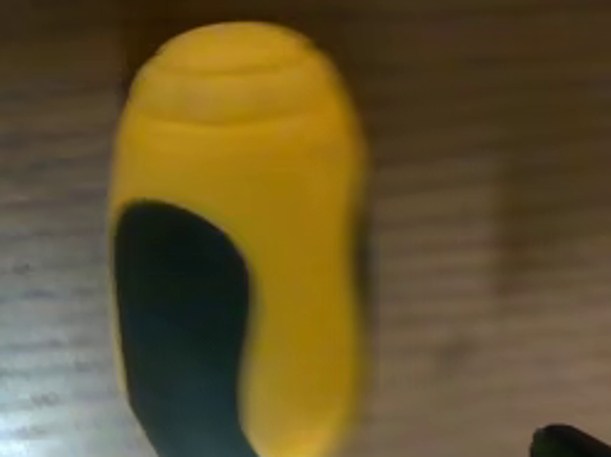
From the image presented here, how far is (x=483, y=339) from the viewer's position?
12.5 centimetres

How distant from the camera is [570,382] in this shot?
0.132m

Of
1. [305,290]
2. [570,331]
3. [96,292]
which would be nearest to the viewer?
[305,290]

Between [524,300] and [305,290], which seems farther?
[524,300]

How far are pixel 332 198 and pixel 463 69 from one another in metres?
0.039

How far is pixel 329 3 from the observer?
0.101 m

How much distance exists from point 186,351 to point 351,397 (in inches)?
0.74

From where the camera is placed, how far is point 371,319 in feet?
0.390

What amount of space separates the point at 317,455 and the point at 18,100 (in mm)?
55

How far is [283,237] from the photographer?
7.8 cm

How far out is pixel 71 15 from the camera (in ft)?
0.305

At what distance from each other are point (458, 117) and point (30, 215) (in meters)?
0.059

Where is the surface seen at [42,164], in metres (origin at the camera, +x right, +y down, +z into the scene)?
(-0.034, -0.008, 0.098)

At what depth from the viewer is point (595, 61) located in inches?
4.48

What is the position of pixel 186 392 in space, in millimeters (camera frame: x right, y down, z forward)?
(-13, 17, 83)

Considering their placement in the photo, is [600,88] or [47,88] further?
[600,88]

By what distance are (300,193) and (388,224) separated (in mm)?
38

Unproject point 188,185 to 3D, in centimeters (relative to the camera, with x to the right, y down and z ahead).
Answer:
(-1.1, -0.4, 7.6)

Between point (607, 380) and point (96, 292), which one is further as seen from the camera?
point (607, 380)

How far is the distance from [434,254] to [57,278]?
0.174 feet

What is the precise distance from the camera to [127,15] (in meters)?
0.095

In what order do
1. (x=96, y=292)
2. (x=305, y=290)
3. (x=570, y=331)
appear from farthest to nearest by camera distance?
(x=570, y=331), (x=96, y=292), (x=305, y=290)

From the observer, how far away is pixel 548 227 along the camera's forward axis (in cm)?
12.1
